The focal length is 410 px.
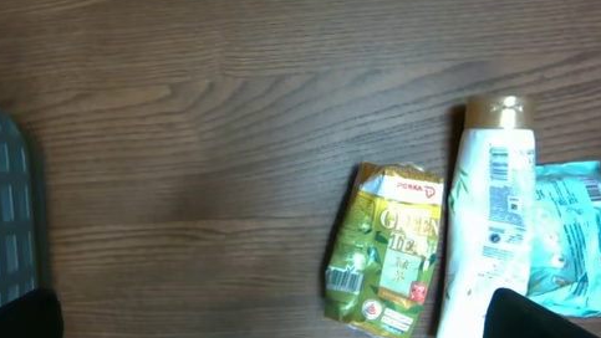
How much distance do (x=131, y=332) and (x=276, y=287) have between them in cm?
13.5

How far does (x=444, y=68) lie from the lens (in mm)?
364

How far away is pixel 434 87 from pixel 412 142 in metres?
0.052

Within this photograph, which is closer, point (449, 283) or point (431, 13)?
point (449, 283)

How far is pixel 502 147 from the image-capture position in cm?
31.3

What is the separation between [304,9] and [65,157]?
25.5cm

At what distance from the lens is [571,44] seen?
36.8cm

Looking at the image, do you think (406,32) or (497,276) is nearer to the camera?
(497,276)

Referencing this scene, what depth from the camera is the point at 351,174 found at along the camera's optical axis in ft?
1.170

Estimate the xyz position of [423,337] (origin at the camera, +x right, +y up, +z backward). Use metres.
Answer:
(0.104, -0.143, -0.352)

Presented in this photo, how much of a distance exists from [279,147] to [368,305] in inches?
5.83

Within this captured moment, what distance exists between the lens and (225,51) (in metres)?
0.359

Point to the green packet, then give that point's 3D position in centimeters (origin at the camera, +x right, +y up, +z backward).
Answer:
(387, 269), at (6.7, -7.8, -32.1)

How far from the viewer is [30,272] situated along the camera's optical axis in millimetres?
296

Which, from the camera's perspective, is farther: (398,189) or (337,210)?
(337,210)

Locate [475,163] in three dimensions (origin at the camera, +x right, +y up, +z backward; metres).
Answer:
(0.135, 0.004, -0.326)

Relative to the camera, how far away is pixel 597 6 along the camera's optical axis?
0.370m

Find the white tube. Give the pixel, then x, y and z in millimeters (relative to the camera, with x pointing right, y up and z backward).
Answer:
[490, 241], at (145, -56, -322)

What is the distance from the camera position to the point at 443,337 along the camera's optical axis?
0.332m
